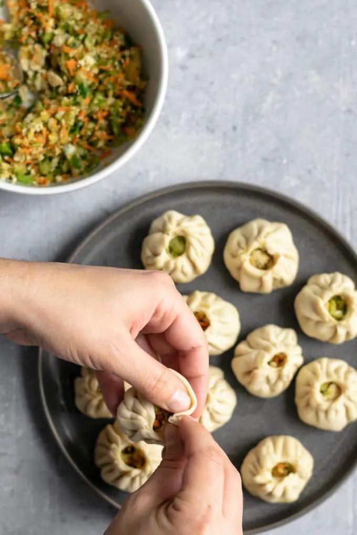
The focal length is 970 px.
Tell me how wide the dumpling at (148, 416) is. Give it in millimetres. Leave out the unit.

53

Camera distance of the dumpling at (148, 416), in millimetres? Leave out the unit.

635

